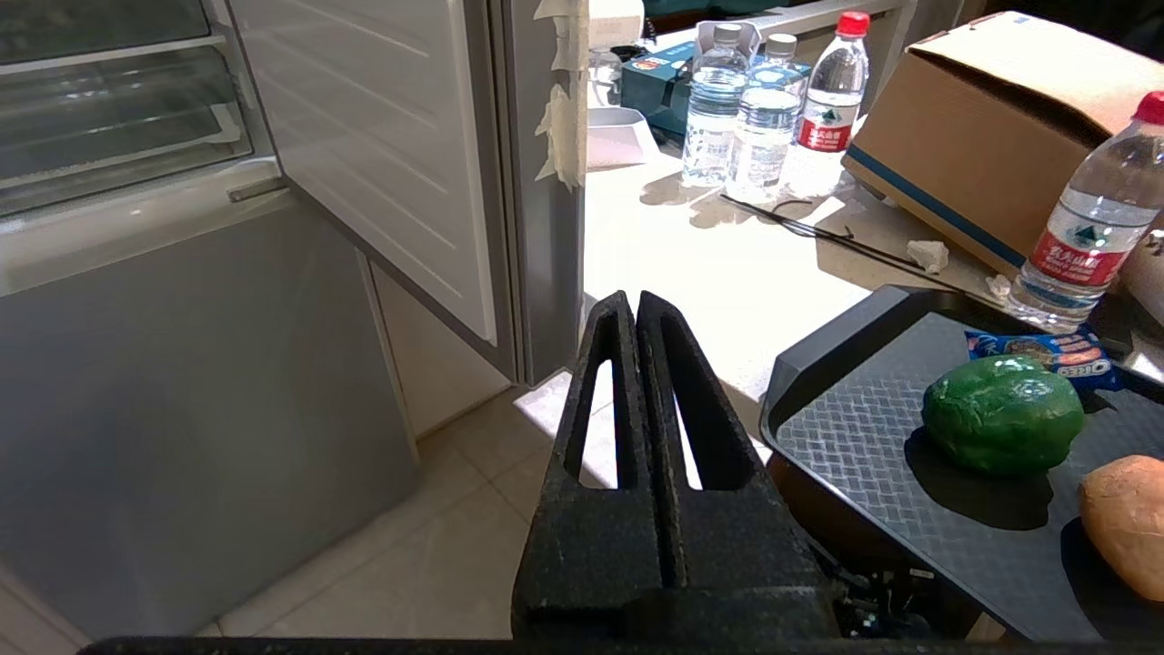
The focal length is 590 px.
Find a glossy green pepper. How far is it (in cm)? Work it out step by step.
Pixel: (1001, 414)
Opposite edges: (1003, 355), (1003, 475)
Size in the image = 475 - 355 = 120 px
True size ~ 8.7 cm
Depth = focal length * true size / size in the image = 590 * 8.7 / 120 = 42.8 cm
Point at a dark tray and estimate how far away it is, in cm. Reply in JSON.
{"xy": [845, 438], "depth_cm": 44.7}
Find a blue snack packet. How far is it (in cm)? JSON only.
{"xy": [1037, 349], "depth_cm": 47.9}
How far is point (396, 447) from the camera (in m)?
1.245
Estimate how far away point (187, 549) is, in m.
1.033
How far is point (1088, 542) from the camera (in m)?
0.385
